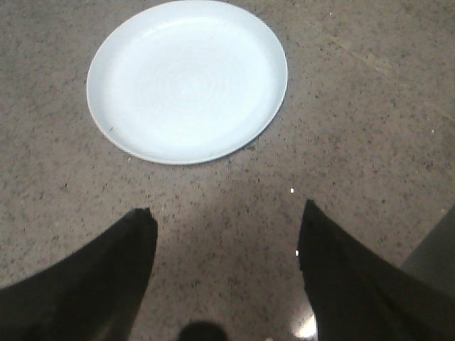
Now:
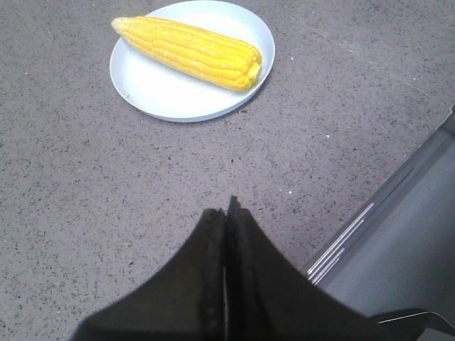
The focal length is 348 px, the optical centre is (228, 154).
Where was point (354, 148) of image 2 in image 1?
[382, 200]
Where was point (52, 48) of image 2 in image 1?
[18, 57]
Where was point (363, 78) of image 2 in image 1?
[393, 106]
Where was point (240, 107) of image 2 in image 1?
[247, 144]
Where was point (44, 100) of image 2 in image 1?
[10, 129]
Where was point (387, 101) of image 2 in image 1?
[422, 137]
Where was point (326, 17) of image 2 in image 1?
[347, 21]
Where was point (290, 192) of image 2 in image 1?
hidden
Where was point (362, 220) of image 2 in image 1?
hidden
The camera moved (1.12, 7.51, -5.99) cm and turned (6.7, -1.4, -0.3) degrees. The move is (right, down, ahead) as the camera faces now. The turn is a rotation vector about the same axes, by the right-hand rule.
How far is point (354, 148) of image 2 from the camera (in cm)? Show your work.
Same point in image 1: (382, 200)
Lens distortion: small
With the camera's turn undone = (382, 200) rotated by (-6.7, 1.4, 0.3) degrees = (396, 244)
Shift in y = 244 - 148 = 96 px
Pixels from centre = 244 - 154 = 90 px
Depth = (focal length * move down - pixels from centre * move ahead) / shift = (348 * 7.51 - 90 * (-5.99)) / 96 = (2613.48 - (-539.1)) / 96 = 3152.58 / 96 = 32.8 cm
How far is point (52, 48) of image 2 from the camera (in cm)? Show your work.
Same point in image 1: (18, 57)
Lens distortion: small
With the camera's turn undone = (18, 57) rotated by (-6.7, 1.4, 0.3) degrees = (35, 100)
Shift in y = 100 - 48 = 52 px
Pixels from centre = 100 - 154 = -54 px
Depth = (focal length * move down - pixels from centre * move ahead) / shift = (348 * 7.51 - (-54) * (-5.99)) / 52 = (2613.48 - 323.46) / 52 = 2290.02 / 52 = 44.0 cm
